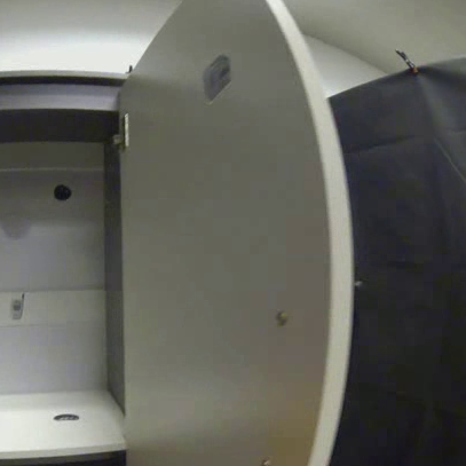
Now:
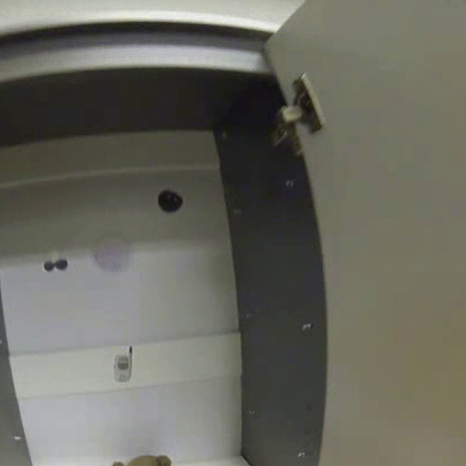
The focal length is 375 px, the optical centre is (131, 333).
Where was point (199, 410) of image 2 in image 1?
[72, 346]
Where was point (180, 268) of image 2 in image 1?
[65, 240]
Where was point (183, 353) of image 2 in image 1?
[61, 301]
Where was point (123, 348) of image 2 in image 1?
[17, 294]
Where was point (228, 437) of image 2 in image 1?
[95, 371]
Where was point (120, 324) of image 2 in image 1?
[17, 277]
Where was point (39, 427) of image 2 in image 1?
out of view
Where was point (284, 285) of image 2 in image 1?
[121, 248]
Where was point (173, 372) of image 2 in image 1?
[53, 315]
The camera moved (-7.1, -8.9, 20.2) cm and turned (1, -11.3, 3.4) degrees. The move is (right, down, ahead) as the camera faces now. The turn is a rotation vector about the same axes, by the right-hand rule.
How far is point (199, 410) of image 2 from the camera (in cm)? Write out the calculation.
In image 1: (72, 346)
Lens distortion: too large to triangulate
Estimated depth ≈ 55.1 cm
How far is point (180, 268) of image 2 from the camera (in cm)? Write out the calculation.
In image 1: (65, 240)
Lens distortion: too large to triangulate
Estimated depth ≈ 52.4 cm
